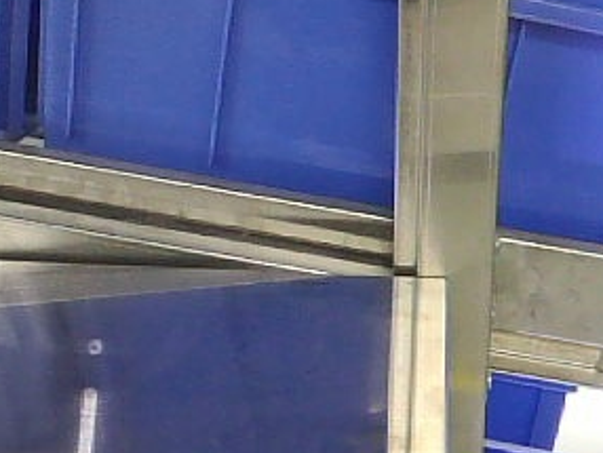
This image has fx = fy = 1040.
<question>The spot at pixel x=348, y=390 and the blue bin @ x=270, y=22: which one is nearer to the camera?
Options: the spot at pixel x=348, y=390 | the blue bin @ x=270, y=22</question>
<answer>the spot at pixel x=348, y=390</answer>
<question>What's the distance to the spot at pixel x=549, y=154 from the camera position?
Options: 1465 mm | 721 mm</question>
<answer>721 mm</answer>
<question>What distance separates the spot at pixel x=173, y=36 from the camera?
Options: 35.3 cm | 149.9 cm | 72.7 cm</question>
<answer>72.7 cm</answer>
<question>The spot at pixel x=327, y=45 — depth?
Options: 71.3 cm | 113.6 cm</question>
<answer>71.3 cm</answer>
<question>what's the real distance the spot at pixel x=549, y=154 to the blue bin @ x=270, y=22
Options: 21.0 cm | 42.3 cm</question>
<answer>21.0 cm</answer>
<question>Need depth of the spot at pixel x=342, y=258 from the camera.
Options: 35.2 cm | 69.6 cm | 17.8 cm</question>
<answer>69.6 cm</answer>
